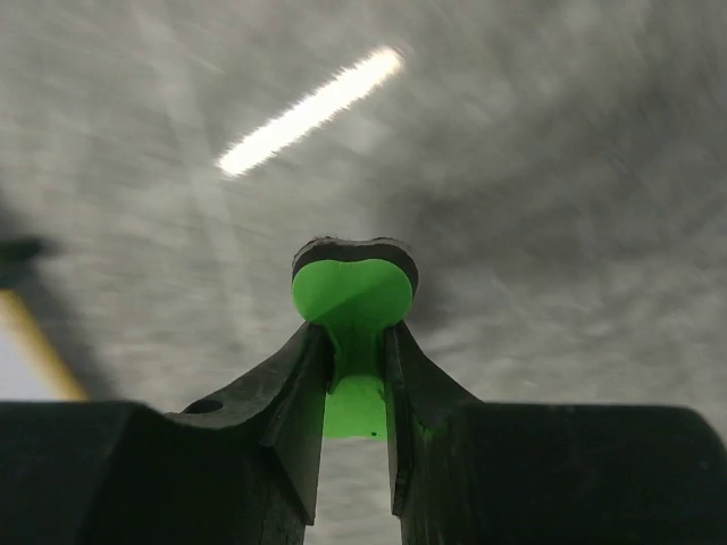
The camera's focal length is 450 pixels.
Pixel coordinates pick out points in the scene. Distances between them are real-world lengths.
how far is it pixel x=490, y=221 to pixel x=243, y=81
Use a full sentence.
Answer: The real-world distance between pixel x=490, y=221 and pixel x=243, y=81 is approximately 9.8 cm.
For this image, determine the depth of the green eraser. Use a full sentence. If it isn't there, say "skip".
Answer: The z-distance from the camera to the green eraser is 12.4 cm.
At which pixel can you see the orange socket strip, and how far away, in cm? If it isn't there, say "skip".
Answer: skip
